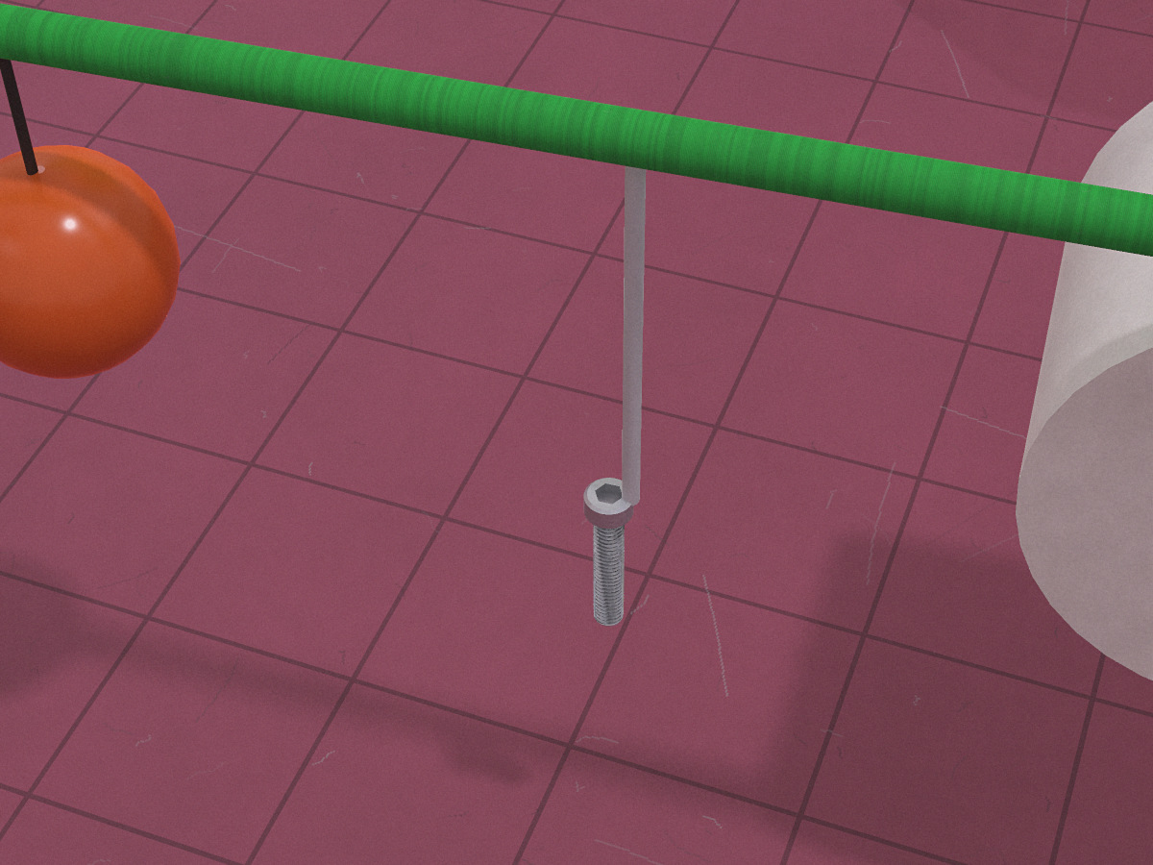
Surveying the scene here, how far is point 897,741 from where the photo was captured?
1.511 feet

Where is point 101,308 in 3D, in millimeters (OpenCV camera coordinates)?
(-84, -22, 358)

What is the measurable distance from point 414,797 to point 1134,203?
22.6 centimetres

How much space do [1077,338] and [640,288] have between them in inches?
2.88

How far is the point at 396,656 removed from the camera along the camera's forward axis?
0.48m

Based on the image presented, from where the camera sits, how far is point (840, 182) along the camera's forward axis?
0.998 ft

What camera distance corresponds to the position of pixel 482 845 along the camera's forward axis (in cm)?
44.2

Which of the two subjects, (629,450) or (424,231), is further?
(424,231)

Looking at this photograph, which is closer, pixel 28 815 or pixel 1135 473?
pixel 1135 473

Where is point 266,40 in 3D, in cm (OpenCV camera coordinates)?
(-10.0, -12.7, 65.7)

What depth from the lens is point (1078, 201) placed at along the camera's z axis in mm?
297

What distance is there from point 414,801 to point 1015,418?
0.631 ft

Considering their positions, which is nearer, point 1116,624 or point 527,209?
point 1116,624

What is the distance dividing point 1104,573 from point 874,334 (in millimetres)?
215

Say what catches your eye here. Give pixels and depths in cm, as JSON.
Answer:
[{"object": "bolt", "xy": [607, 546], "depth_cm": 38.0}]

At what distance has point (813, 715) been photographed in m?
0.47

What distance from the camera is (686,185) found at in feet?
1.98

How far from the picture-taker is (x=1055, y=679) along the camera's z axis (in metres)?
0.47
